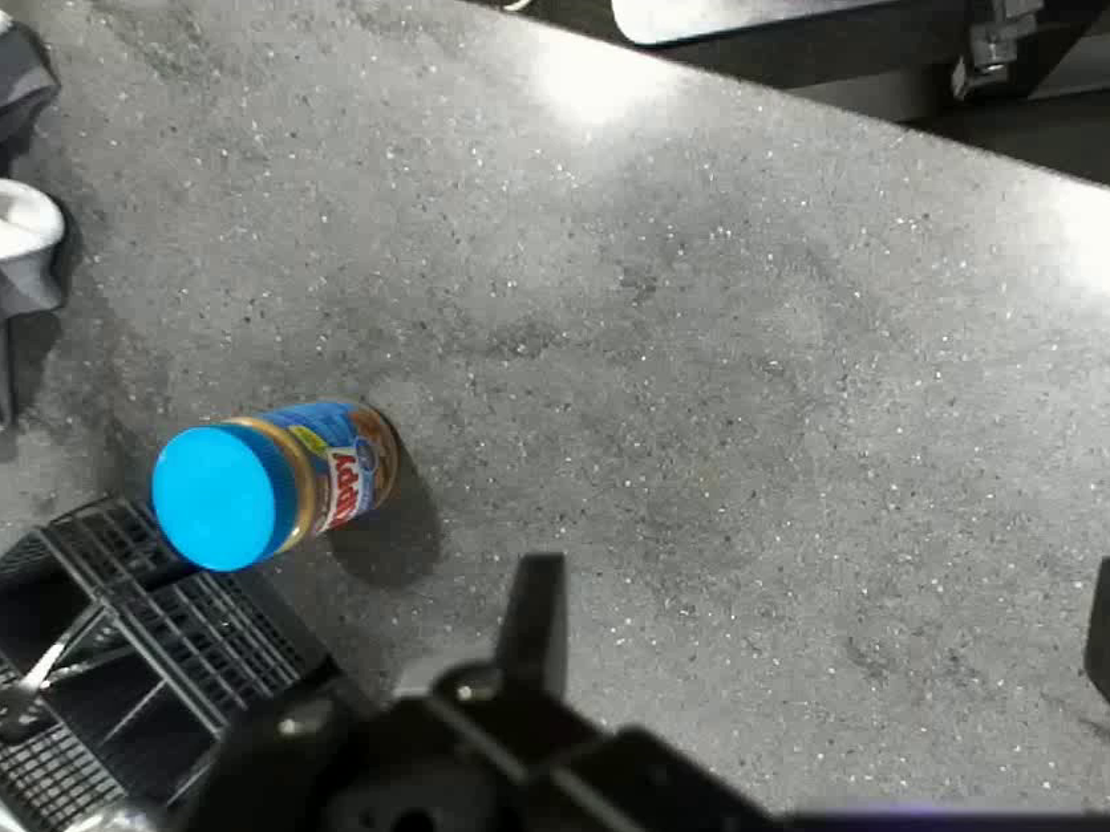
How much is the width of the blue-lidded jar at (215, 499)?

2.9 inches.

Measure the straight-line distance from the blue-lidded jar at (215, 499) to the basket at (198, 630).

4.7 inches.

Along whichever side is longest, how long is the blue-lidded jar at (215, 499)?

5.8 inches.

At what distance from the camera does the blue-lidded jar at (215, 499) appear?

18.6 inches.

